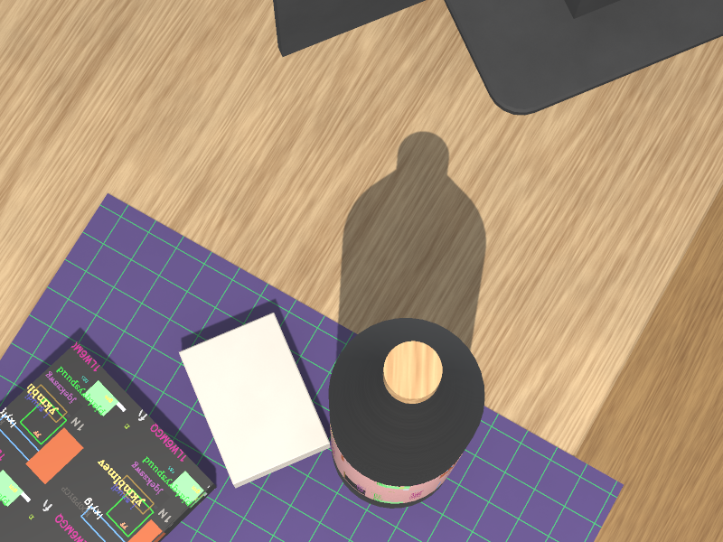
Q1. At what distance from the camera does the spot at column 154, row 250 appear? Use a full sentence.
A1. The spot at column 154, row 250 appears at a camera distance of 43 inches.

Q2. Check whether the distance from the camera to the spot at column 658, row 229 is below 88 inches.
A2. yes

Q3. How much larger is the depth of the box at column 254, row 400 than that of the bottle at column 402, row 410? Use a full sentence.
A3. The range offset of the box at column 254, row 400 beyond the bottle at column 402, row 410 is 10 inches.

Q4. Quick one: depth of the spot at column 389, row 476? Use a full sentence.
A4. The z-distance from the camera to the spot at column 389, row 476 is 34 inches.

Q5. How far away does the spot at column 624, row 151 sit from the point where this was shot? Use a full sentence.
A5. The photo places the spot at column 624, row 151 at a depth of 44 inches.

